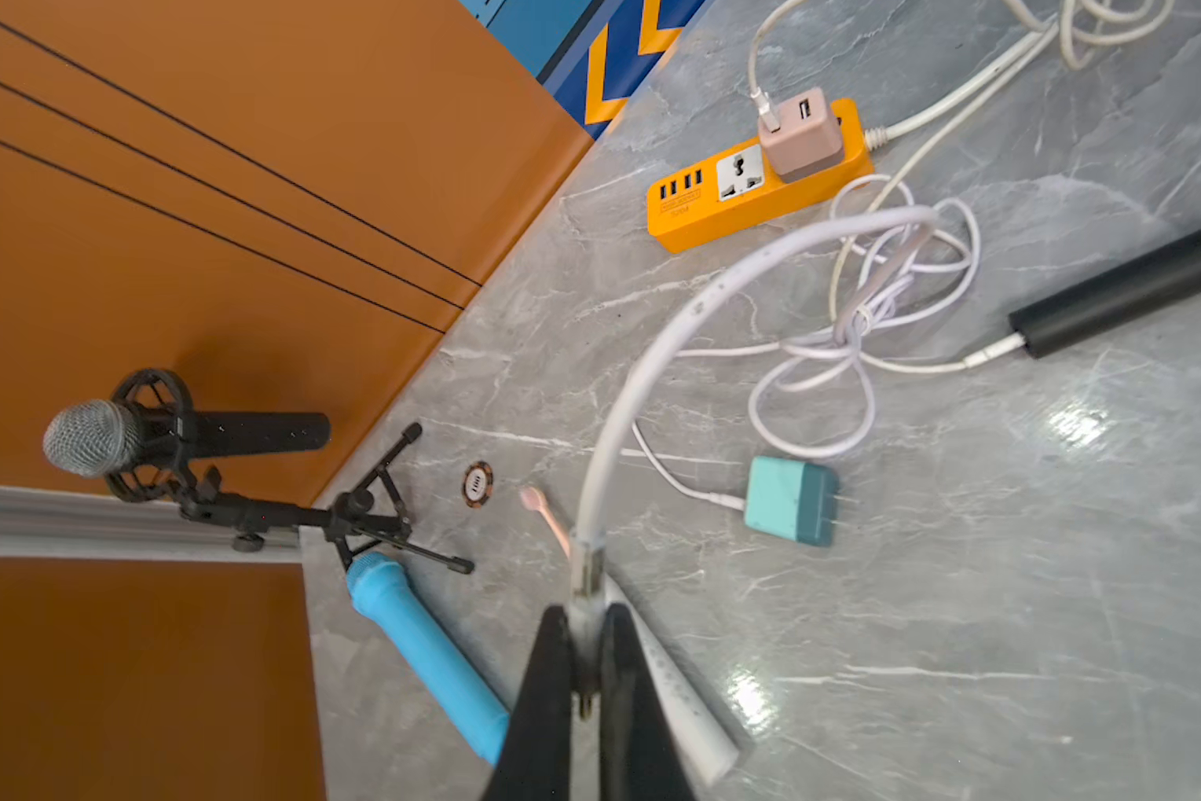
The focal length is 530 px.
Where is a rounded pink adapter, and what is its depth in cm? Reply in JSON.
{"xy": [803, 135], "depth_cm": 31.4}
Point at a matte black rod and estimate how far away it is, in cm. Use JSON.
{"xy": [1190, 252], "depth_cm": 23.5}
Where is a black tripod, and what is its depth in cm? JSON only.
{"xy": [358, 516], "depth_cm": 47.0}
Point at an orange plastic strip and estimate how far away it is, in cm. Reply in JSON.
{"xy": [675, 230], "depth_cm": 40.9}
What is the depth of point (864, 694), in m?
0.274
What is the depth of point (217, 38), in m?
0.380
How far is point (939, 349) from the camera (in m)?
0.300
